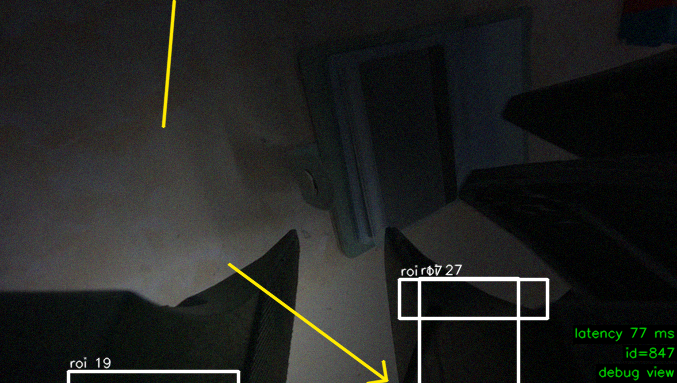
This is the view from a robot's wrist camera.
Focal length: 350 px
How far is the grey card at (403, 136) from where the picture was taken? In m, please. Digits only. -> 0.17
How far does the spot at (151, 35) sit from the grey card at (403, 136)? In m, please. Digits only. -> 0.11
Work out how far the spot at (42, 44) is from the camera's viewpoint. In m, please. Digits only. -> 0.10
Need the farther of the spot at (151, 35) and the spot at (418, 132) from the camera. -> spot at (418, 132)
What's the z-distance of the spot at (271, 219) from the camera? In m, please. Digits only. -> 0.16
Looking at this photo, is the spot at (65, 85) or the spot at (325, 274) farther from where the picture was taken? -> spot at (325, 274)
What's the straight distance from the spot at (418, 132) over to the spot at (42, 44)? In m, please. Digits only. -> 0.15
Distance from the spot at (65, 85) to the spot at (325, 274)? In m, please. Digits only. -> 0.13
